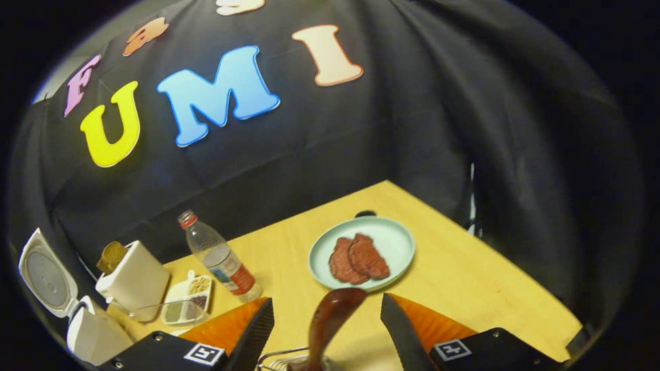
Prompt: If I'm looking through this camera, how far away is the point at 227,216, in m?
Response: 0.637

Prompt: What's the distance from my viewpoint to the point at 362,343, in m?
Response: 0.212

Prompt: Say the depth of the point at 162,110. Answer in m.
Response: 0.490

Prompt: What's the depth to the point at 479,200, in m?
Response: 0.600

